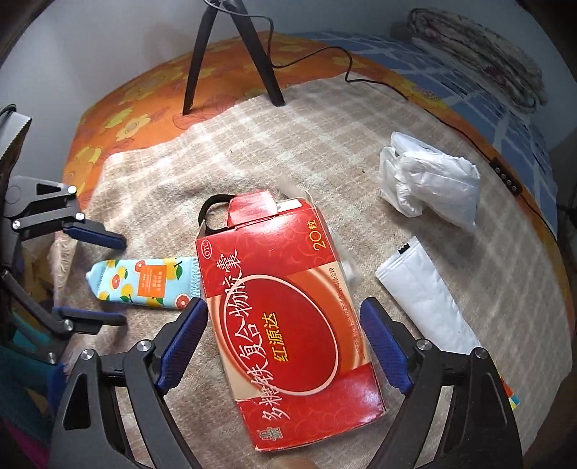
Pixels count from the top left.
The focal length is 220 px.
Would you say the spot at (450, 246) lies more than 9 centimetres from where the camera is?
Yes.
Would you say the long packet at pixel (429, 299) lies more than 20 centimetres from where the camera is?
No.
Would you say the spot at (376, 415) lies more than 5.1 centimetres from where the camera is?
Yes.
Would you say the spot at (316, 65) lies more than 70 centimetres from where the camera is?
No.
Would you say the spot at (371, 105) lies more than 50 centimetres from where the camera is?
No.
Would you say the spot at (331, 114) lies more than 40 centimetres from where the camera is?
No.
